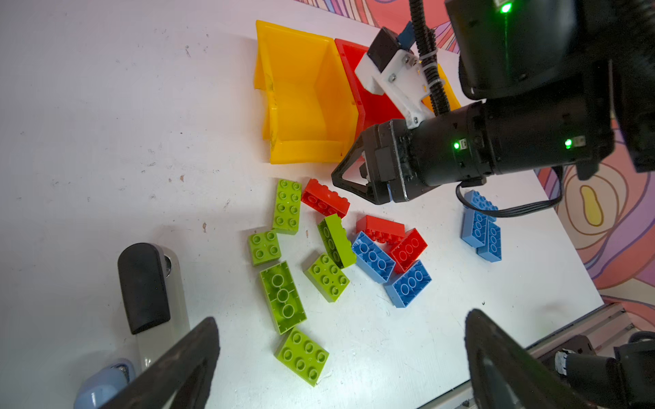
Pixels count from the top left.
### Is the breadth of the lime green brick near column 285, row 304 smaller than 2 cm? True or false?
False.

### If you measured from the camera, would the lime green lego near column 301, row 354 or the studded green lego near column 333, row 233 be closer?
Should be the lime green lego.

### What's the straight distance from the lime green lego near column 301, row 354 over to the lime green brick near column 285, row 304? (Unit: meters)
Straight line: 0.05 m.

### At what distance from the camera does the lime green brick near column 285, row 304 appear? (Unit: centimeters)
That's 25 cm.

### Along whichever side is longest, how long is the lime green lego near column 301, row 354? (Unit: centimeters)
It measures roughly 5 cm.

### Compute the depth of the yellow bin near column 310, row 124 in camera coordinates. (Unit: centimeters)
Maybe 38 cm.

